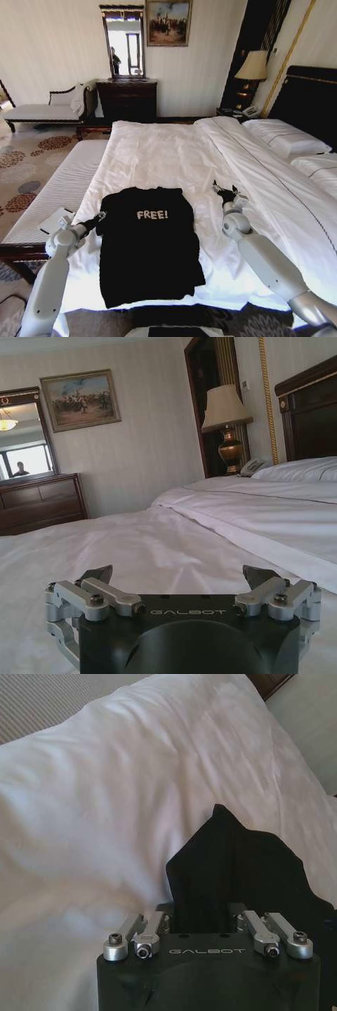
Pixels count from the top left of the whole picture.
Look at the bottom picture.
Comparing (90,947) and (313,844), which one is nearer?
(90,947)

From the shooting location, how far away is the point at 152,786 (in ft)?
0.85

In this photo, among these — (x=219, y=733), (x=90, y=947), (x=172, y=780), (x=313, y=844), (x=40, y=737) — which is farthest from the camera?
(x=313, y=844)

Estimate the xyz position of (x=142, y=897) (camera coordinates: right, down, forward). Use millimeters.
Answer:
(-18, 40, 200)

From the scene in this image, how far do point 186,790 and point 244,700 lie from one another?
728 millimetres

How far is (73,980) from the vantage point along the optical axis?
146 millimetres

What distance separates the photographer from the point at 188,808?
0.948 feet

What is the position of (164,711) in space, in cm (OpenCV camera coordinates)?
(-0.6, -18.0, 38.3)

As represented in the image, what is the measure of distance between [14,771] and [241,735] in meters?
0.56

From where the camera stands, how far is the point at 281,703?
2982mm

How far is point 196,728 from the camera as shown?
43.4cm

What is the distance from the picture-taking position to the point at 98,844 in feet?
0.64

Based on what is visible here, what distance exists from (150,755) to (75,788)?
4.27 inches

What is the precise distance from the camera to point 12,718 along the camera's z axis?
0.42 m

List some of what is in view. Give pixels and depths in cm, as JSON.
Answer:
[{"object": "black cloth", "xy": [239, 870], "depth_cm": 29.2}]

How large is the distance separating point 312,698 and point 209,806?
332.3cm

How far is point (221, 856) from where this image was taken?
267 millimetres

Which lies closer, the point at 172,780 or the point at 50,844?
the point at 50,844
